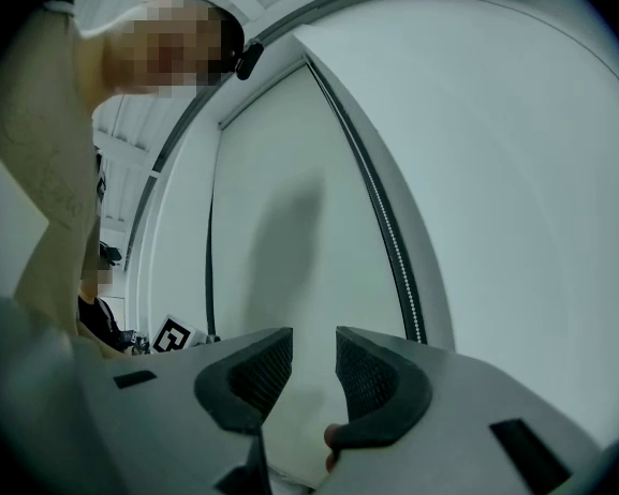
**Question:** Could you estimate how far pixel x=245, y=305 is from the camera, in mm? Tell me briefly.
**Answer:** Pixel x=245, y=305 has a depth from the camera of 507 mm.

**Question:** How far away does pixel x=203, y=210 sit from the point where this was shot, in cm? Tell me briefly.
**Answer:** Pixel x=203, y=210 has a depth from the camera of 75.3 cm.

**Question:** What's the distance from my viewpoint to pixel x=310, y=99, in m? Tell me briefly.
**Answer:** Pixel x=310, y=99 has a depth from the camera of 0.555 m.

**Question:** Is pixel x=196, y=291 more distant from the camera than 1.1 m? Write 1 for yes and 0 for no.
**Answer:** 0

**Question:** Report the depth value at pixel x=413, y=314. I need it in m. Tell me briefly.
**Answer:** The distance between the lens and pixel x=413, y=314 is 0.264 m.

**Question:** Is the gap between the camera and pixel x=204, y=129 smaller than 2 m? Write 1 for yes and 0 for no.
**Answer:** 1

